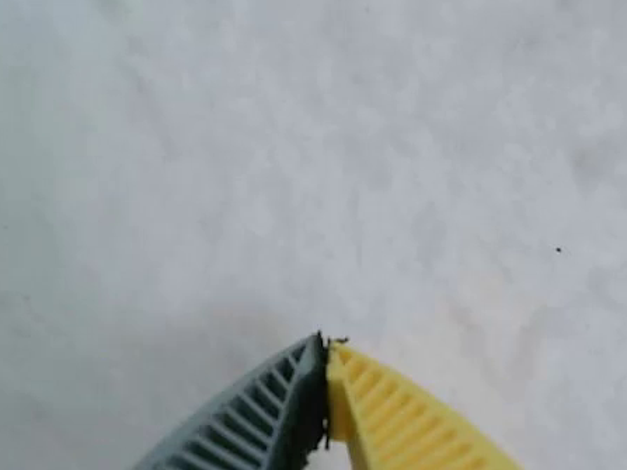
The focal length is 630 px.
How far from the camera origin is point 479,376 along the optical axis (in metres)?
0.136

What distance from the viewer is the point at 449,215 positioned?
0.475ft

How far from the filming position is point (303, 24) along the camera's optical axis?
16.0cm

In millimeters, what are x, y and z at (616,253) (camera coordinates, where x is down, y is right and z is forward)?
(4, 68, 138)

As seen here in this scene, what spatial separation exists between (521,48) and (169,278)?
0.100 metres

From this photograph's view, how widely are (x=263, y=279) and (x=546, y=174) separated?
0.230ft

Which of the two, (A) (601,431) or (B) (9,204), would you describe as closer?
(A) (601,431)

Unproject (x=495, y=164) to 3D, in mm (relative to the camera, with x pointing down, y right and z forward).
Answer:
(-17, 43, 146)

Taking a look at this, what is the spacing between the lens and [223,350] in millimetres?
144

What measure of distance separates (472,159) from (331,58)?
43 mm

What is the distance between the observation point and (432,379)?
0.137 m

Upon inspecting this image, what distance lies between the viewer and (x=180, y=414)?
0.467ft

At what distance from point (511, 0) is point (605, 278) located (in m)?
0.072

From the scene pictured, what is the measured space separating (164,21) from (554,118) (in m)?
0.099

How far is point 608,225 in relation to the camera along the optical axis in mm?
140

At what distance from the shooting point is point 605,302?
136 millimetres

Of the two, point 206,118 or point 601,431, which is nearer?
point 601,431

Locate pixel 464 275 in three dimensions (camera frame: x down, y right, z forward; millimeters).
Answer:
(9, 34, 141)

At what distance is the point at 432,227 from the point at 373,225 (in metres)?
0.014

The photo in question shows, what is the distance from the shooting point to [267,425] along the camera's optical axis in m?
0.104
